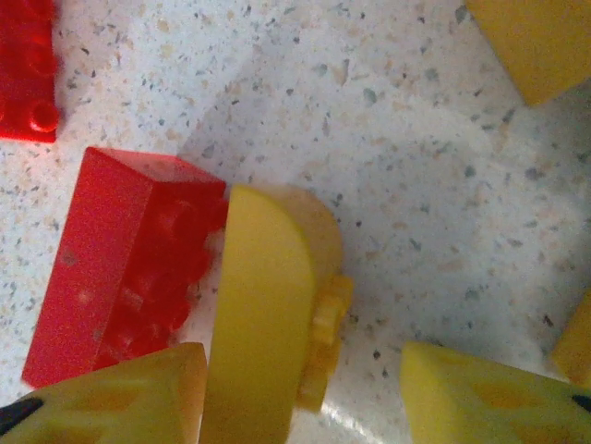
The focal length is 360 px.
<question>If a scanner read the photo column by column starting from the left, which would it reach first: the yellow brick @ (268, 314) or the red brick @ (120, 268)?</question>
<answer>the red brick</answer>
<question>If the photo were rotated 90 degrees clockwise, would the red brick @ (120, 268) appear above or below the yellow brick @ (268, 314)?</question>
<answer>above</answer>
